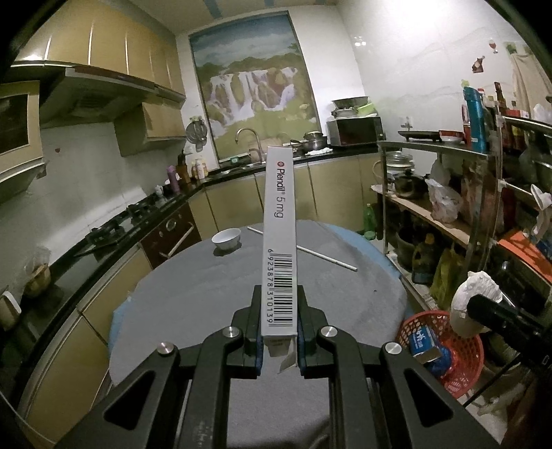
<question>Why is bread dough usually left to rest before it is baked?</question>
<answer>To let it rise</answer>
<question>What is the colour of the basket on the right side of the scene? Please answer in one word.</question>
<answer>Red</answer>
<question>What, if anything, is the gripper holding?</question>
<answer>The gripper is holding a slim white medicine carton.</answer>
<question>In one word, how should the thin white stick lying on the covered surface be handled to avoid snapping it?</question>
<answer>Gently</answer>
<question>Roughly how much farther back than the thin white stick located at (309, 251) is the white bowl located at (226, 238)?</question>
<answer>About 15.9 cm.</answer>
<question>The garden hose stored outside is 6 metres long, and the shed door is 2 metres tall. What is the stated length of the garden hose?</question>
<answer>The garden hose is 6 metres long.</answer>
